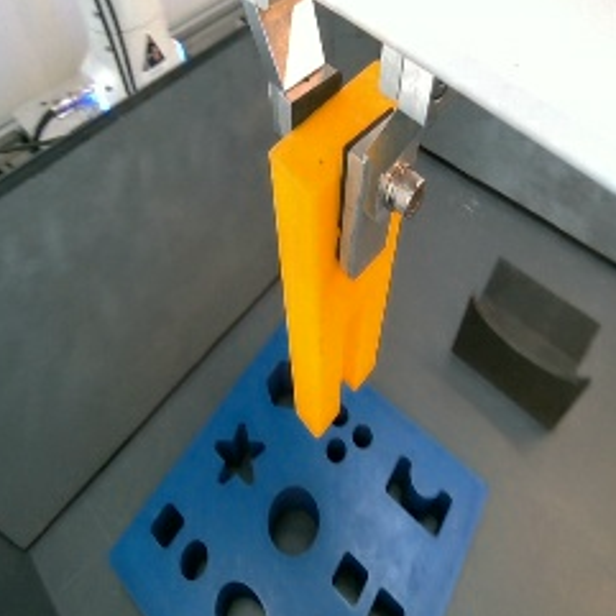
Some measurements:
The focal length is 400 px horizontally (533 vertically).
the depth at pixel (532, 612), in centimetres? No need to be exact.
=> Roughly 34 cm.
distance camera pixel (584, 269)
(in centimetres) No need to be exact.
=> Roughly 52 cm.
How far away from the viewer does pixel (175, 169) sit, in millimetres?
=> Roughly 443 mm.
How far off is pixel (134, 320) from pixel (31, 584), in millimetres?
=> Roughly 195 mm.
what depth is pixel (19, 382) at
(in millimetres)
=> Roughly 364 mm.
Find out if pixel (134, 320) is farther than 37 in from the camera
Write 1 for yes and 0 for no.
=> 0
